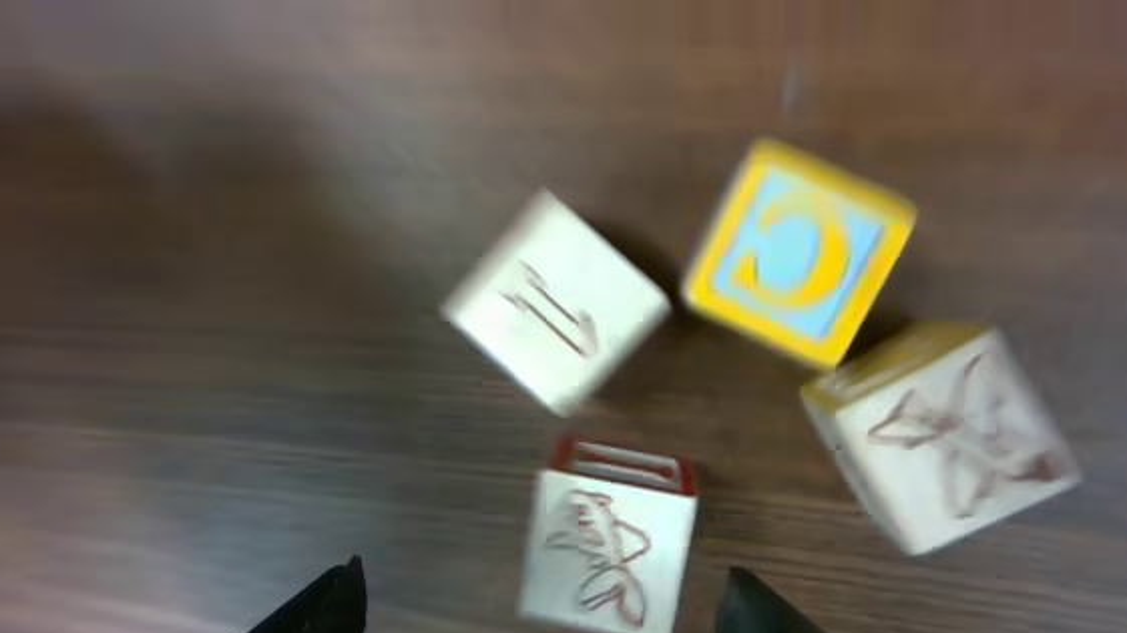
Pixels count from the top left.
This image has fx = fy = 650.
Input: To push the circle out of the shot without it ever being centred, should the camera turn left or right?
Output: left
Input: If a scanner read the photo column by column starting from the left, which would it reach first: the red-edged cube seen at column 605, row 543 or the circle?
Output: the red-edged cube
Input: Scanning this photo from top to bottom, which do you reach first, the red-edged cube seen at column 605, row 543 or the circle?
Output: the circle
